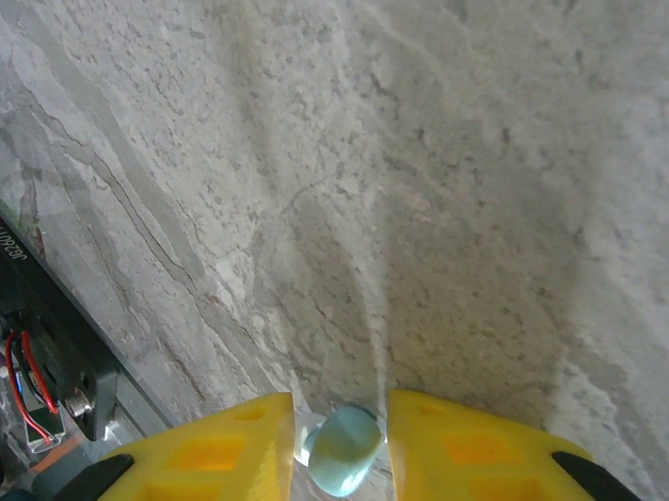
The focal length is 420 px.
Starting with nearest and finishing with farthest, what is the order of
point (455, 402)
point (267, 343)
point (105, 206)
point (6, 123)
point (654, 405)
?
point (654, 405)
point (455, 402)
point (267, 343)
point (105, 206)
point (6, 123)

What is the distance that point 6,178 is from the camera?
196mm

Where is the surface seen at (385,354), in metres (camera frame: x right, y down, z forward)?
(0.011, 0.023, 0.090)

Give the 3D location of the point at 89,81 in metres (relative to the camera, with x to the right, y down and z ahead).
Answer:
(-0.075, -0.052, 0.127)

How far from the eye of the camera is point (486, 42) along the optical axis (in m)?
0.060

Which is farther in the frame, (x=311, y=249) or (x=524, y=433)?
(x=311, y=249)

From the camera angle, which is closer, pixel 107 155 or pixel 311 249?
pixel 311 249

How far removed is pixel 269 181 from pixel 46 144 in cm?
11.8

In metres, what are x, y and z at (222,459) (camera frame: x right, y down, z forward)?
(-0.019, 0.036, 0.072)

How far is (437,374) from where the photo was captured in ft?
0.274

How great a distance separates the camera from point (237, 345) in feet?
0.406

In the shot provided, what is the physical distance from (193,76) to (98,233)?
0.284 feet

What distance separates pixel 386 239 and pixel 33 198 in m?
0.178

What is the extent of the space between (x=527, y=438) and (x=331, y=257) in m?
0.050

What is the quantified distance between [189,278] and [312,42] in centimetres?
8.0

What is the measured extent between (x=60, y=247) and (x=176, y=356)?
0.272ft

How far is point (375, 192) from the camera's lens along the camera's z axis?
0.079 m

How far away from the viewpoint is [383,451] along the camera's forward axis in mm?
100

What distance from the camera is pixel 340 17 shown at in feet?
0.237

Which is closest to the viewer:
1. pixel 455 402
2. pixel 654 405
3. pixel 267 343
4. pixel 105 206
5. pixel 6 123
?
pixel 654 405

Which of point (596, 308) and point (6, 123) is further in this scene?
point (6, 123)

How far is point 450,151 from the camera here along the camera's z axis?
0.224 feet

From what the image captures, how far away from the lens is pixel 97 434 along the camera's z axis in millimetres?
214
